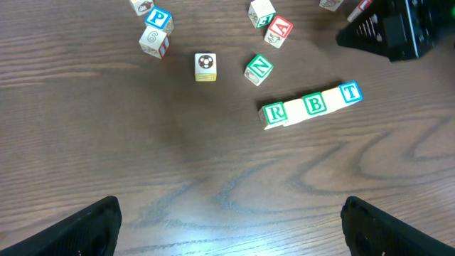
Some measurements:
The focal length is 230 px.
Question: How far do I shift left or right to line up with the ball block at column 153, row 41?
Answer: 10.6 cm to the left

Question: How far do I shift left or right to line up with the green-faced cube at column 272, row 112?
Answer: 6.0 cm to the right

Question: With 20 cm more along my pointing direction, would I still be short of the ball block at column 153, row 41?
Answer: Yes

Question: What's the approach-axis offset to the green-faced cube at column 272, row 112 from the fingertips?
Answer: 22.7 cm

